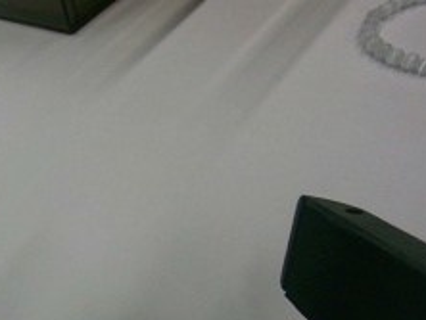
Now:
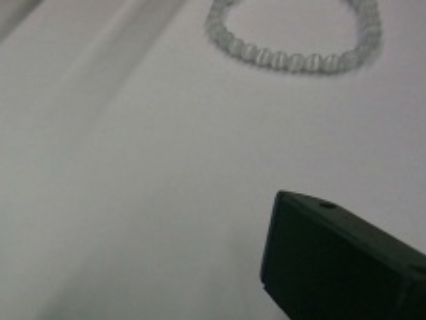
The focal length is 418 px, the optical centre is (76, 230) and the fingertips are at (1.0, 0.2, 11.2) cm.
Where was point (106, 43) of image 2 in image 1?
[251, 56]
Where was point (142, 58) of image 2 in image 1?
[290, 69]
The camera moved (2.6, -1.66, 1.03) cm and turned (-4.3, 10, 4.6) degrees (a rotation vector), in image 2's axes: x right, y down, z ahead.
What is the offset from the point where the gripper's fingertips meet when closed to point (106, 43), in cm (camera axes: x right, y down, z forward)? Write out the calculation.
Match in image 1: (251, 56)
Lens distortion: small
With the camera's turn undone = (251, 56) rotated by (4.3, -10, -4.6) degrees = (160, 18)
Shift in x = 160 - 106 = 54 px
Pixels from centre = 160 - 76 = 84 px
Depth = (focal length * move right - pixels from centre * move ahead) / shift = (418 * 2.6 - 84 * 1.03) / 54 = (1086.8 - 86.52) / 54 = 1000.28 / 54 = 18.5 cm
Right of the camera = (x - centre x) * depth / focal length = (106 - 76) * 18.5 / 418 = 1.3 cm
Down from the camera = (y - centre y) * depth / focal length = (43 - 230) * 18.5 / 418 = -8.3 cm
From the fingertips = (right, down, depth) - fingertips = (1.3, -8.3, 18.5) - (1.0, 0.2, 11.2) = (0.3, -8.5, 7.3) cm
Between the fingers? no
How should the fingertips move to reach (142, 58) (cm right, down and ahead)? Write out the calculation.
Match in image 1: (290, 69)
Lens distortion: small
With the camera's turn undone = (290, 69) rotated by (4.3, -10, -4.6) degrees = (196, 31)
Shift in x = 196 - 142 = 54 px
Pixels from centre = 196 - 76 = 120 px
Depth = (focal length * move right - pixels from centre * move ahead) / shift = (418 * 2.6 - 120 * 1.03) / 54 = (1086.8 - 123.6) / 54 = 963.2 / 54 = 17.8 cm
Right of the camera = (x - centre x) * depth / focal length = (142 - 76) * 17.8 / 418 = 2.8 cm
Down from the camera = (y - centre y) * depth / focal length = (58 - 230) * 17.8 / 418 = -7.3 cm
From the fingertips = (right, down, depth) - fingertips = (2.8, -7.3, 17.8) - (1.0, 0.2, 11.2) = (1.8, -7.5, 6.6) cm
Between the fingers? no
